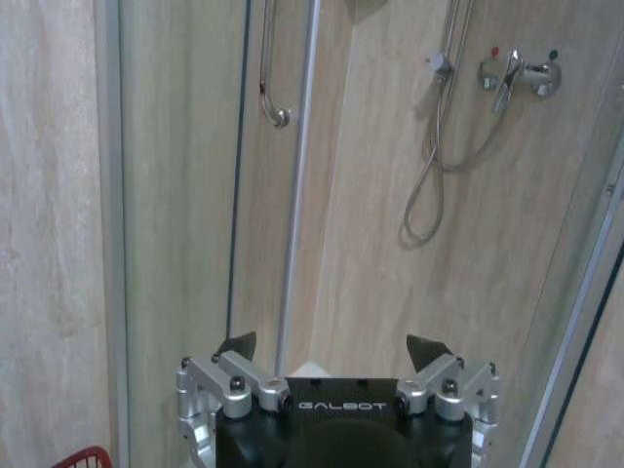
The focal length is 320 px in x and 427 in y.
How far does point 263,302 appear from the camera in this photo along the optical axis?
1185 mm

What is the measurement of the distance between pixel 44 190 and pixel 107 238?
0.122m

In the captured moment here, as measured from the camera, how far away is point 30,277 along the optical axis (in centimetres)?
60.0

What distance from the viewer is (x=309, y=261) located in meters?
1.334

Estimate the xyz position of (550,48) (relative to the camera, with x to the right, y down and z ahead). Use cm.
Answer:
(63.9, -38.9, 86.7)

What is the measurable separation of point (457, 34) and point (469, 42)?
41mm

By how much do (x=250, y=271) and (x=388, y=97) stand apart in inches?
26.39

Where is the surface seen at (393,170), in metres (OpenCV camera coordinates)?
(0.281, -0.186, 1.159)

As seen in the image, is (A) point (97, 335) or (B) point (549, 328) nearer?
(A) point (97, 335)

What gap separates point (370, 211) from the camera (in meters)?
1.230

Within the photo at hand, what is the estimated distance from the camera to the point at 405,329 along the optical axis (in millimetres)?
1204

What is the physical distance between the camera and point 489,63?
3.127ft

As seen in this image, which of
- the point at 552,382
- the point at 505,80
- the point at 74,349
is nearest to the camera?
the point at 552,382

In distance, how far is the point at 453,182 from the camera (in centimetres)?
104.7

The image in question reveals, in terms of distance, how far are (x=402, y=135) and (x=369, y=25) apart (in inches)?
13.00

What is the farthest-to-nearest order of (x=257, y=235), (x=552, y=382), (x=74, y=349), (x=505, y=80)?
1. (x=257, y=235)
2. (x=505, y=80)
3. (x=74, y=349)
4. (x=552, y=382)

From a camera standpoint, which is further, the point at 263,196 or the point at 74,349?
the point at 263,196

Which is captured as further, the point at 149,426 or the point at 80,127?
the point at 149,426

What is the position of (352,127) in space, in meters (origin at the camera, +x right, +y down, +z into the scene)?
(0.142, -0.323, 1.239)

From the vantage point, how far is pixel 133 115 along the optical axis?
2.044 feet

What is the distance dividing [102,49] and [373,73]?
862 mm

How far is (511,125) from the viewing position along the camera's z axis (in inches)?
36.94

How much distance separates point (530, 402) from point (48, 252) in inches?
49.86
